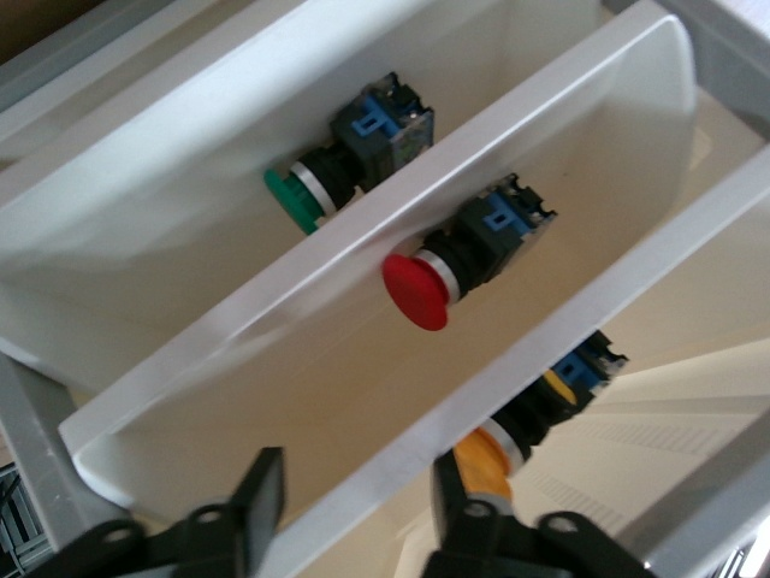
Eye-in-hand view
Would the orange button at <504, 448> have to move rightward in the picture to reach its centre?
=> No
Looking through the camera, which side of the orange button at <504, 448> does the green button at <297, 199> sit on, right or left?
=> Left
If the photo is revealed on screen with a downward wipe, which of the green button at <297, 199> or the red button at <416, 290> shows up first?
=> The green button
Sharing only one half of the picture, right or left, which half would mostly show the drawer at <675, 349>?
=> Right
